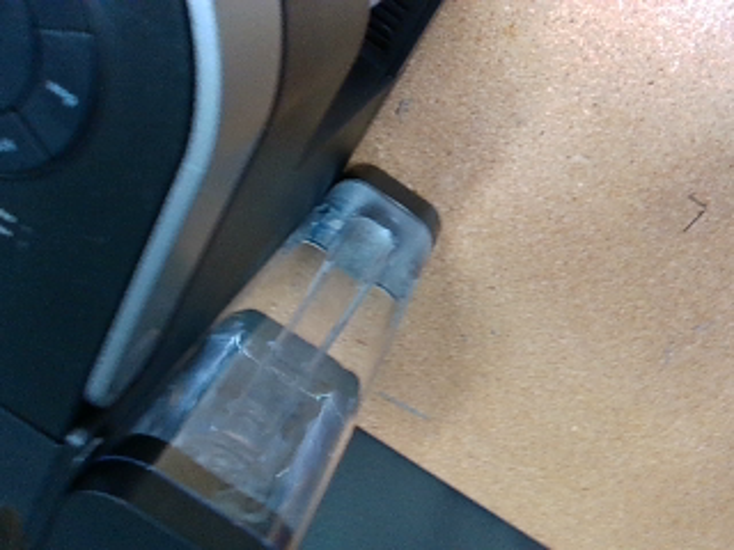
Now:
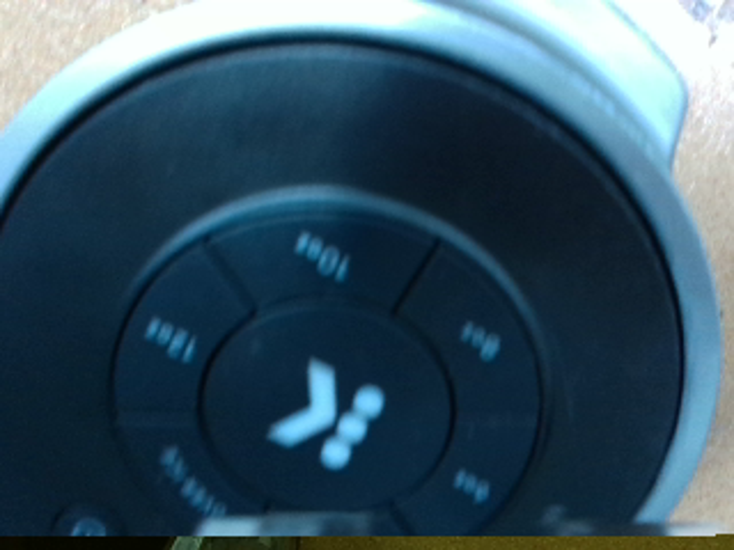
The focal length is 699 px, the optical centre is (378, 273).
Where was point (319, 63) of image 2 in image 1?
out of view
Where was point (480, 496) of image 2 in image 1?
[67, 102]
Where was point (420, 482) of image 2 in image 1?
[25, 86]
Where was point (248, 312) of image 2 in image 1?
out of view
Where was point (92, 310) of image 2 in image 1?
out of view
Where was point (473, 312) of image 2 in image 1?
out of view
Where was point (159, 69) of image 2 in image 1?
out of view
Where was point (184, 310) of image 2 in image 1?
out of view
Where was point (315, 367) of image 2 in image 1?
out of view
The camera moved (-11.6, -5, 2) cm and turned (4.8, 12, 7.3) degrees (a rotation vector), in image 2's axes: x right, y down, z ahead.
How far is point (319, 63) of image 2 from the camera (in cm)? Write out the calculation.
In image 1: out of view, so can't triangulate
Depth: about 8.9 cm
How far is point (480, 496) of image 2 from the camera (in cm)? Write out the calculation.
In image 1: (67, 102)
Lens distortion: small
Without the rotation = (67, 102) rotated by (-4.8, -12, -7.3) degrees = (-141, 200)
Parallax in x = -141 - 480 = -621 px
Pixels from centre = -141 - 378 = -519 px
Depth = (focal length * move right - pixels from centre * move ahead) / parallax = (699 * (-11.6) - (-519) * 2) / (-621) = (-8108.4 - (-1038)) / (-621) = -7070.4 / (-621) = 11.4 cm
